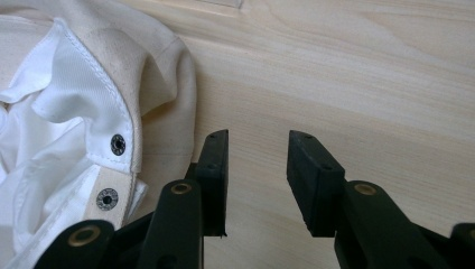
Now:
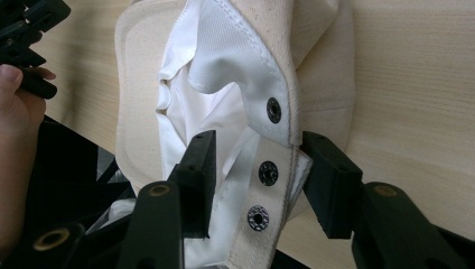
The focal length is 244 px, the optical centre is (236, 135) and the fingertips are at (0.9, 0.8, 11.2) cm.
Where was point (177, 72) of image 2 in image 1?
[24, 97]
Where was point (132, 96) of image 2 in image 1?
out of view
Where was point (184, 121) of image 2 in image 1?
[17, 150]
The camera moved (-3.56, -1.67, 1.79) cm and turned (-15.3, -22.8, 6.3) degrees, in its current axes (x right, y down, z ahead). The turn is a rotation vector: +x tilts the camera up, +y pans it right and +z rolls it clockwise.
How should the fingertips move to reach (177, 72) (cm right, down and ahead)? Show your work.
In image 1: (24, 97)
Lens distortion: small
Corrected for the turn = (24, 97) rotated by (15.3, 22.8, -6.3) degrees = (144, 57)
Disparity in x = 144 - 177 = -33 px
Pixels from centre = 144 - 236 = -92 px
Depth = (focal length * move right - pixels from centre * move ahead) / disparity = (244 * (-3.56) - (-92) * 1.79) / (-33) = (-868.64 - (-164.68)) / (-33) = -703.96 / (-33) = 21.3 cm
Right of the camera = (x - centre x) * depth / focal length = (177 - 236) * 21.3 / 244 = -5.2 cm
Down from the camera = (y - centre y) * depth / focal length = (72 - 135) * 21.3 / 244 = -5.5 cm
Offset = (right, down, depth) - fingertips = (-5.2, -5.5, 21.3) - (0.9, 0.8, 11.2) = (-6.1, -6.3, 10.1) cm
Between the fingers? no
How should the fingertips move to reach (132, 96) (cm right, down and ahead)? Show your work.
In image 1: out of view, so can't triangulate
Estimated depth ≈ 27.1 cm
Right of the camera = (x - centre x) * depth / focal length = (132 - 236) * 27.1 / 244 = -11.6 cm
Down from the camera = (y - centre y) * depth / focal length = (96 - 135) * 27.1 / 244 = -4.3 cm
Offset = (right, down, depth) - fingertips = (-11.6, -4.3, 27.1) - (0.9, 0.8, 11.2) = (-12.5, -5.1, 15.9) cm
Between the fingers? no
